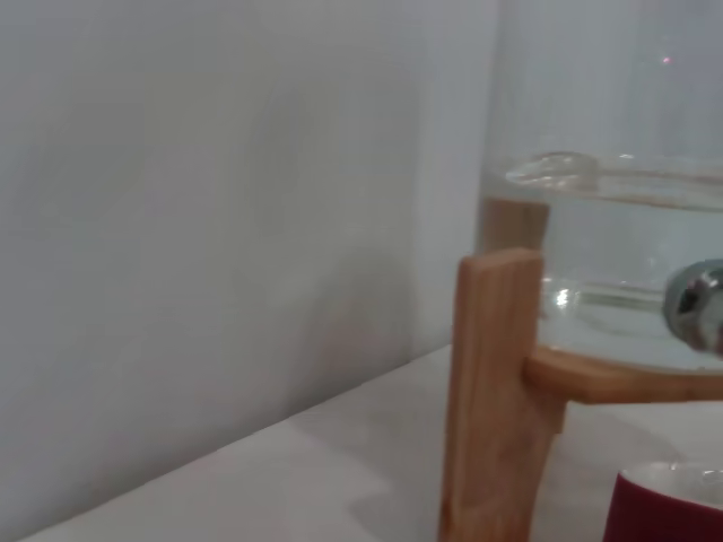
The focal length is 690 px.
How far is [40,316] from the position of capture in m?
0.309

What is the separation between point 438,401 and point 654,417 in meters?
0.132

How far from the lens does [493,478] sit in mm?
277

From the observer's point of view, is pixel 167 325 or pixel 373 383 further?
pixel 373 383

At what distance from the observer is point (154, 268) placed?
341 mm

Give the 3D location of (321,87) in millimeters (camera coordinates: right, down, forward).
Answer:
(-18, -104, 383)

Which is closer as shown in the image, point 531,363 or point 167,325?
point 531,363

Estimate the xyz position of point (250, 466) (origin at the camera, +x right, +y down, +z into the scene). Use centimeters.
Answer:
(-5.5, 10.2, 36.7)

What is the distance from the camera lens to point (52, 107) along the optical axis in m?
0.290

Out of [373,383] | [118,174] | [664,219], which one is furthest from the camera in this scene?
[373,383]

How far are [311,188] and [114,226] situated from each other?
11.8cm

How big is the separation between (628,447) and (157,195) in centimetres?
29.1

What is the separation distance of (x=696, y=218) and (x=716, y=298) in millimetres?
28

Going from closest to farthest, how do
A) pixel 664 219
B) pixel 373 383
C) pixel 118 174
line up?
1. pixel 664 219
2. pixel 118 174
3. pixel 373 383

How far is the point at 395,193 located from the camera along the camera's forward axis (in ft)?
1.467

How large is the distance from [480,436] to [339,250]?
18.5 cm

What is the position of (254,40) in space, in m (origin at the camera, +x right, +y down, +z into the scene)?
(-0.050, -0.118, 0.347)

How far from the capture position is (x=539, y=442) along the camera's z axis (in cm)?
28.5

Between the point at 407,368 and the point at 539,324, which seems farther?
the point at 407,368

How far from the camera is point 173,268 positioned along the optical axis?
1.143 ft

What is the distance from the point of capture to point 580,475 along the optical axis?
14.47 inches

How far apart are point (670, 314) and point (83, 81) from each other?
25.1cm

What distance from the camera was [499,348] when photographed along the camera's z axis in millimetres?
260
